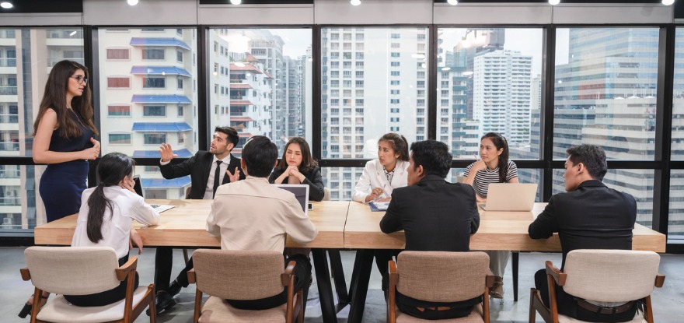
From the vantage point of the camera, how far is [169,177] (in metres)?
4.23

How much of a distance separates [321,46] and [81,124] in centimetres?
251

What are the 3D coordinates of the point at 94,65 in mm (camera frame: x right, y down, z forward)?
(-2496, -964, 5293)

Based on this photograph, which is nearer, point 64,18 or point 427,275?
point 427,275

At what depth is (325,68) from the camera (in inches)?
210

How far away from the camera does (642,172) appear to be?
5.29m

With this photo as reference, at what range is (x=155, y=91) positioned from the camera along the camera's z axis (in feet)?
17.8

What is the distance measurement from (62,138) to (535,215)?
3.07 metres

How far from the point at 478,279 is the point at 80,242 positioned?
1.93m

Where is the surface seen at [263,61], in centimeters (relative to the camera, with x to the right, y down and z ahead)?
(-81, -103, 539)

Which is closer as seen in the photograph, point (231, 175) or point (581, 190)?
point (581, 190)

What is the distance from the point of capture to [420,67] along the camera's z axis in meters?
5.29

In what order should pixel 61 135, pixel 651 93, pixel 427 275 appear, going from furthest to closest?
pixel 651 93 → pixel 61 135 → pixel 427 275

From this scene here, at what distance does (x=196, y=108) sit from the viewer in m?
5.37

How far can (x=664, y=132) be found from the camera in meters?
5.15

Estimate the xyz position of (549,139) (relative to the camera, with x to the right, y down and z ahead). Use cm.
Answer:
(206, -22, 521)

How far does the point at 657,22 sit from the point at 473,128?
2.00 m

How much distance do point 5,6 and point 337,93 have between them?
3415 millimetres

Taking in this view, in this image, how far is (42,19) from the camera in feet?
17.2

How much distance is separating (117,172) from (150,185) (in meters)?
2.97

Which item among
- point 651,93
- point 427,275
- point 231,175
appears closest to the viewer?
point 427,275

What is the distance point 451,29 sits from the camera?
5.25 meters

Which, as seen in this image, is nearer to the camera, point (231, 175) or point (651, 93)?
point (231, 175)
